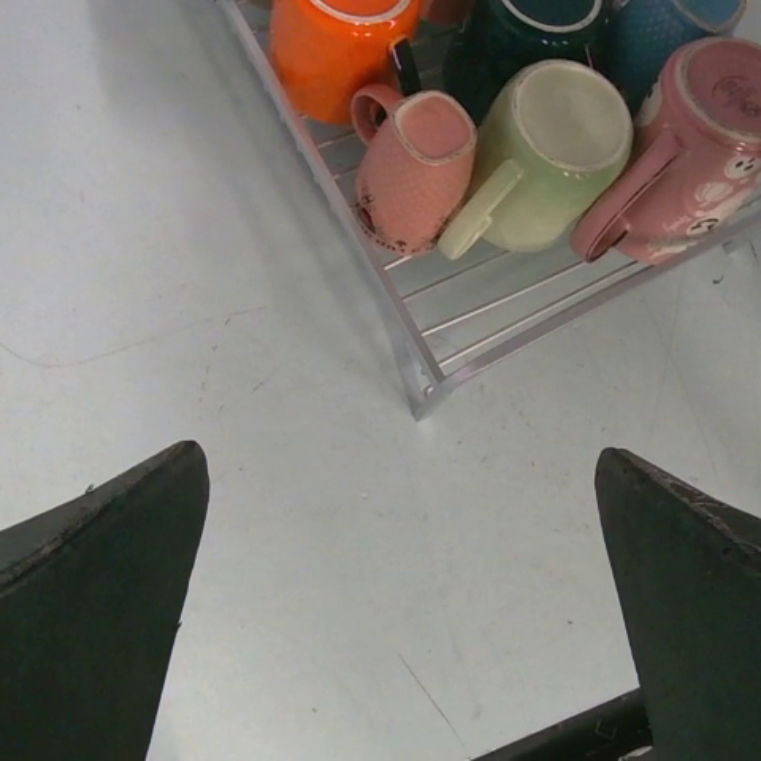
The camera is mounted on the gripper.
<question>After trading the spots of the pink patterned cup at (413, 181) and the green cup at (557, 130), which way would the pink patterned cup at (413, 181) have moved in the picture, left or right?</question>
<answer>Right.</answer>
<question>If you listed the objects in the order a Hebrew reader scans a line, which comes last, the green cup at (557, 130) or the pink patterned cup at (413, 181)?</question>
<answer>The pink patterned cup.</answer>
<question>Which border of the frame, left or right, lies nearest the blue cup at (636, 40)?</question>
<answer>Right.</answer>
